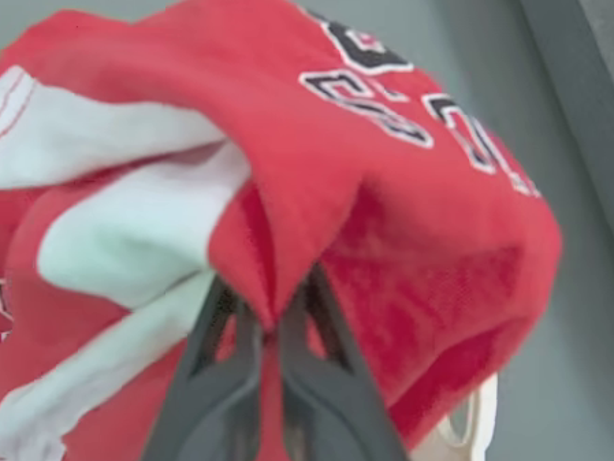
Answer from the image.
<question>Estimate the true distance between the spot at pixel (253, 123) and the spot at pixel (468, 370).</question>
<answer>6.3 cm</answer>
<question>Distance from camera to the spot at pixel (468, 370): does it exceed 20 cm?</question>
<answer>no</answer>
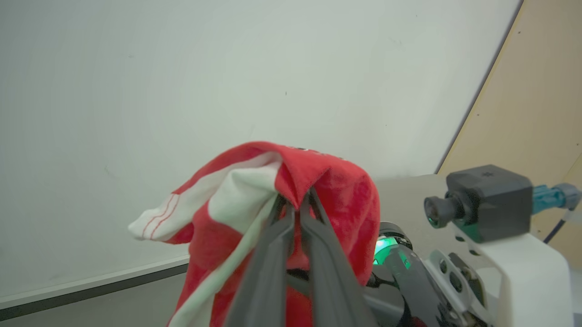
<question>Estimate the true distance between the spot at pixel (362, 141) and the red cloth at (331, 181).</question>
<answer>88.6 cm</answer>
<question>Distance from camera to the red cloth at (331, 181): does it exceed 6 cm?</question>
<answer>yes</answer>
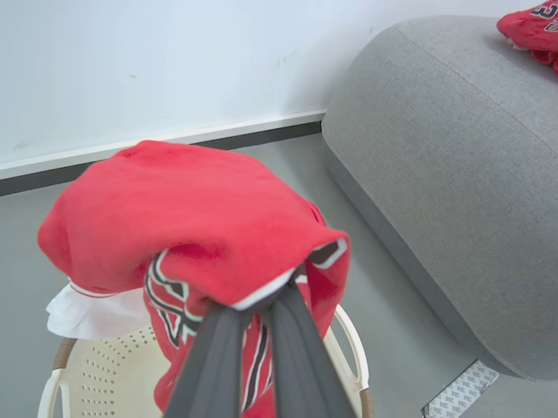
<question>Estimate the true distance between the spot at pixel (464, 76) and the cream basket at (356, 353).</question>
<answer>38.1 cm</answer>
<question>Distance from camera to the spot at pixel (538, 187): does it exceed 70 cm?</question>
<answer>no</answer>
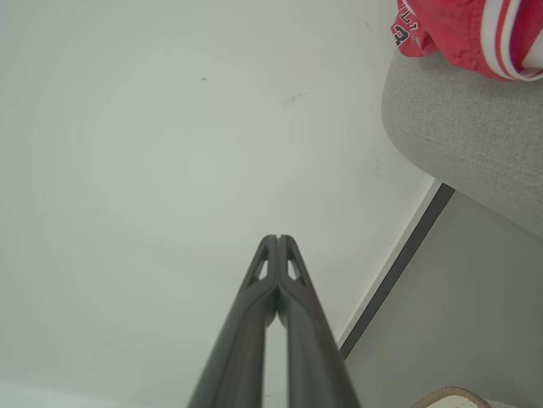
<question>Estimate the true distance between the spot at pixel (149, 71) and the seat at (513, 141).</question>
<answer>54.7 cm</answer>
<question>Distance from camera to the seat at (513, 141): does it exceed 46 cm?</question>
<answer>no</answer>
